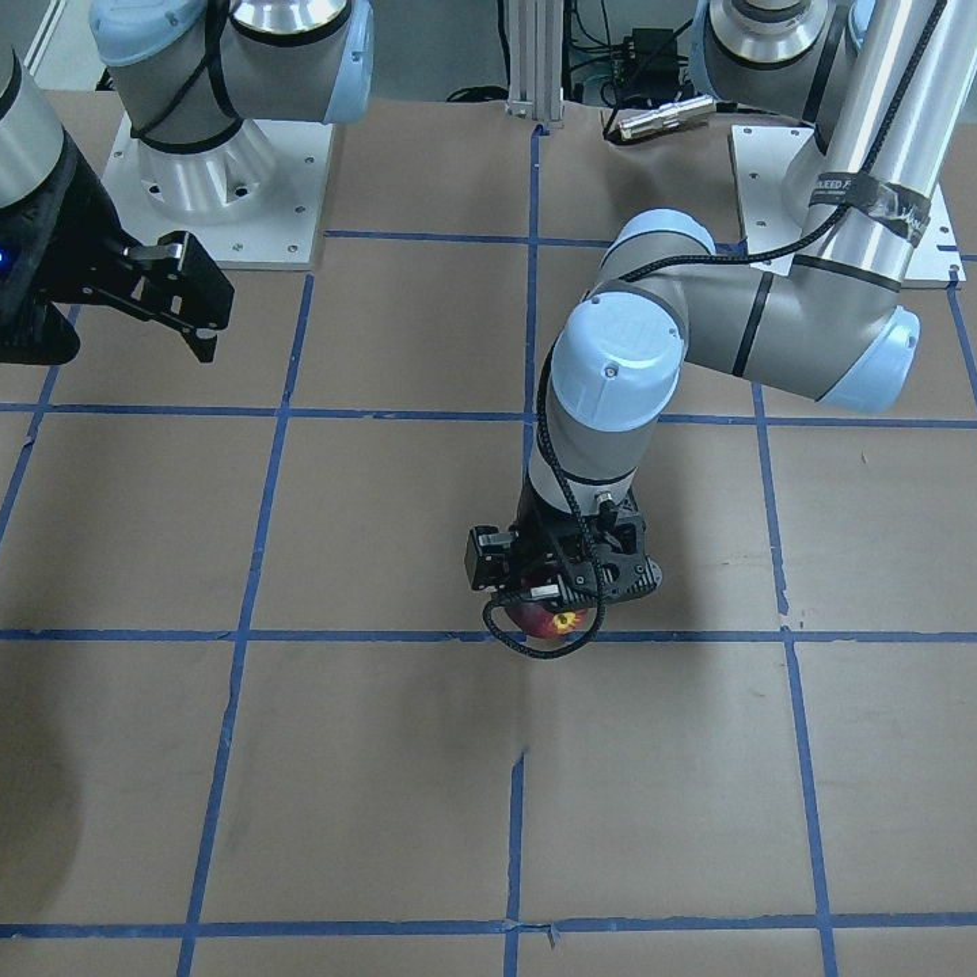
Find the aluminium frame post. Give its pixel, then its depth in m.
(535, 26), 1.088 m
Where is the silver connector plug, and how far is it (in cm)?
(671, 114), 118.7 cm
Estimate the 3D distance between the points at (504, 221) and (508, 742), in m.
0.608
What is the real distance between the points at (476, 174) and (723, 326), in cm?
62.8
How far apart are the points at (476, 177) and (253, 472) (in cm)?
46.6
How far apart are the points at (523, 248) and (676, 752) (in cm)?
59.6
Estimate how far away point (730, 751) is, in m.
0.809
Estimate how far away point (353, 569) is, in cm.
87.7
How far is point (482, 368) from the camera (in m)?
0.996
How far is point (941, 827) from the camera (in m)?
0.788
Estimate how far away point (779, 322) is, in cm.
62.6
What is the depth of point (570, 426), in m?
0.596
